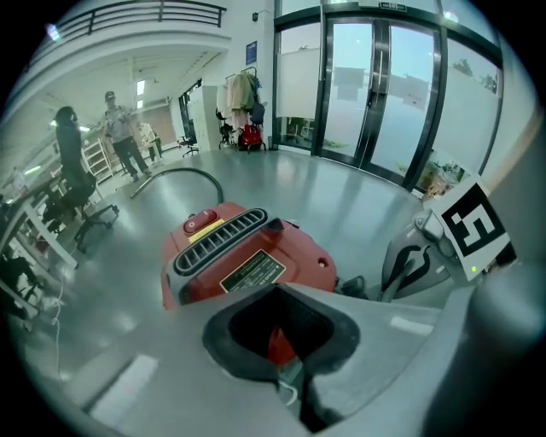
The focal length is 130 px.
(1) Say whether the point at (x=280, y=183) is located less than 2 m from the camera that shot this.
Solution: yes
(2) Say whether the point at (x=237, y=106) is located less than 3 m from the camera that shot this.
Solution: yes
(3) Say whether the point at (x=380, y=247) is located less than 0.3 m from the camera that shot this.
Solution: no
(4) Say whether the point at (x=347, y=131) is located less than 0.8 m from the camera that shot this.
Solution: no
